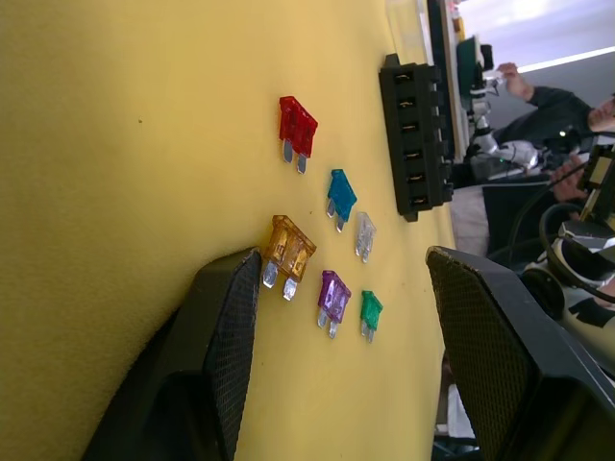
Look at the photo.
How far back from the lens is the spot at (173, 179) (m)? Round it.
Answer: 0.07 metres
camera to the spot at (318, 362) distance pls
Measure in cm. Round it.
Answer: 12 centimetres
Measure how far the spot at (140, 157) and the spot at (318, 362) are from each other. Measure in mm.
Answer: 83 millimetres
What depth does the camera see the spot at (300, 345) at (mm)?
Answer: 110 millimetres
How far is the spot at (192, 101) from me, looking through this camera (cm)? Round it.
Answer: 8 centimetres
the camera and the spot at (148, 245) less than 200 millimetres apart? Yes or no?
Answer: yes
